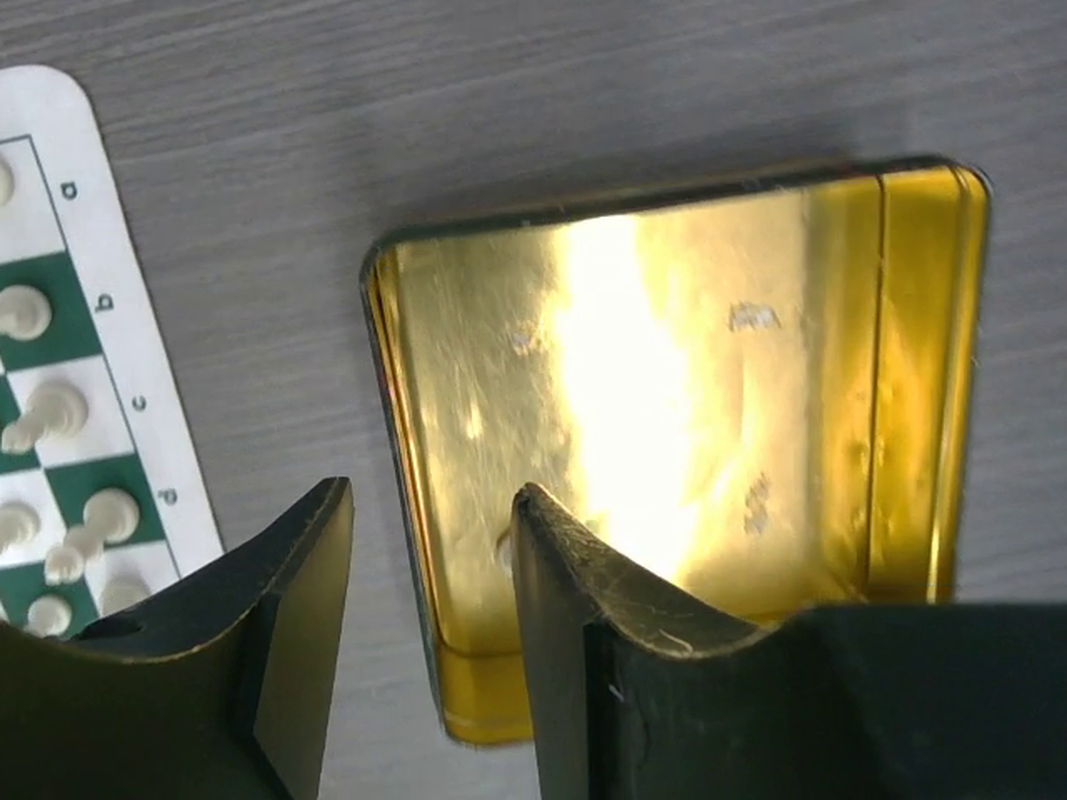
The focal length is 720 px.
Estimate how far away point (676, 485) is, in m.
0.268
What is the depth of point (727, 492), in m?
0.269
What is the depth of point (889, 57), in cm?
22.6
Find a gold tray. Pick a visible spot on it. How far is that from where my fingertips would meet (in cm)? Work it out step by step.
Where the fingertips would meet: pixel (426, 496), depth ≈ 14.9 cm
Gold tray: pixel (677, 354), depth ≈ 25.2 cm
Forward = object depth − fingertip depth = 25.2 − 14.9 = 10.3 cm
Right of the fingertips ≈ 8.6 cm
Down from the fingertips ≈ -3.7 cm
Straight-line distance = √(forward² + right² + down²) = √(10.3² + 8.6² + (-3.7)²) = 13.9 cm
